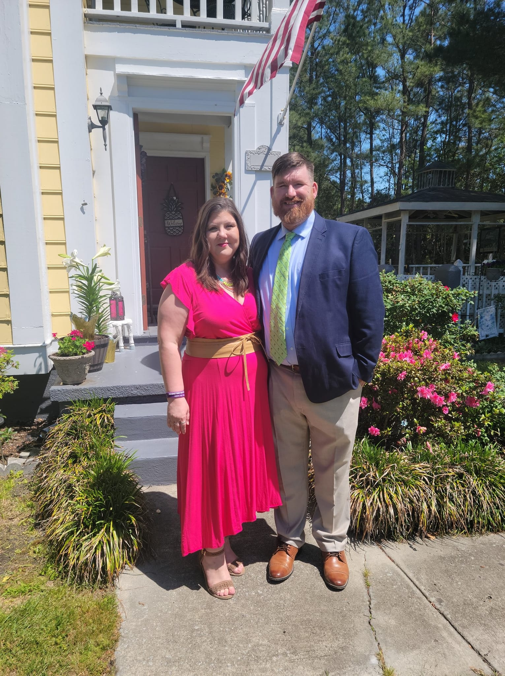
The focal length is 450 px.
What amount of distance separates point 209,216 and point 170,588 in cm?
193

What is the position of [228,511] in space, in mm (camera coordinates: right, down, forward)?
(-123, 882, 2316)

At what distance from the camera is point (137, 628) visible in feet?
6.89

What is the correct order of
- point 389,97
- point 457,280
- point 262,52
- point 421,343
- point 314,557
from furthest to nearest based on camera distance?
point 389,97, point 457,280, point 262,52, point 421,343, point 314,557

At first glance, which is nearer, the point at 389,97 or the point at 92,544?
the point at 92,544

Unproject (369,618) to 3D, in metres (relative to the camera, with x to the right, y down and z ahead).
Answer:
(0.56, 1.34, 2.17)

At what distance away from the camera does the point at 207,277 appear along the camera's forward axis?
221cm

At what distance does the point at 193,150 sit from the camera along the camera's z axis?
6.69 metres

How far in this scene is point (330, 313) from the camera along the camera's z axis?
2186mm

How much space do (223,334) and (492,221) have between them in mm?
17542

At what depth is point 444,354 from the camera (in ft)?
11.6

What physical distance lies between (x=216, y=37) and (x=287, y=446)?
457 centimetres

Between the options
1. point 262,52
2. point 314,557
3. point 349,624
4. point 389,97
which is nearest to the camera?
point 349,624

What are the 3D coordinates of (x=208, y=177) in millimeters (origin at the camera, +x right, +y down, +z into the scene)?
(-661, -2400, 6793)

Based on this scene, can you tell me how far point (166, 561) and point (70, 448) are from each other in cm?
110

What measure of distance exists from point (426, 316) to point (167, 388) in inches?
126

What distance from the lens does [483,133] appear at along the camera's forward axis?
22406 millimetres

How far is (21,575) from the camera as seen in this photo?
96.1 inches

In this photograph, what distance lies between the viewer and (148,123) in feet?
21.2

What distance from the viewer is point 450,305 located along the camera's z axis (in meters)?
4.49

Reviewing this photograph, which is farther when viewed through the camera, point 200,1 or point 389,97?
point 389,97

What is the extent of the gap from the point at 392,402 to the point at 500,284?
712cm
